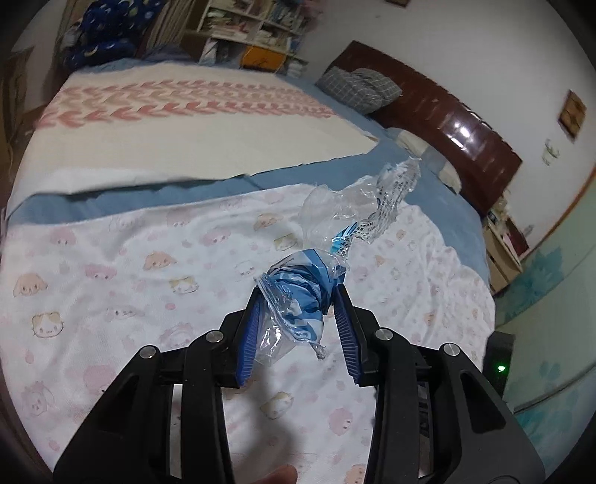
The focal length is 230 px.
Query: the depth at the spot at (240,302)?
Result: 222 mm.
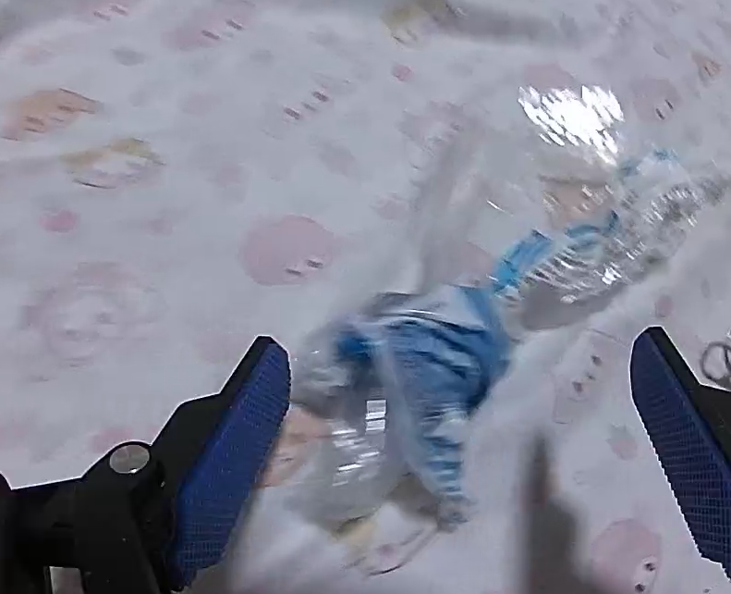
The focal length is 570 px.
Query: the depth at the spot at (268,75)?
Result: 204 mm.
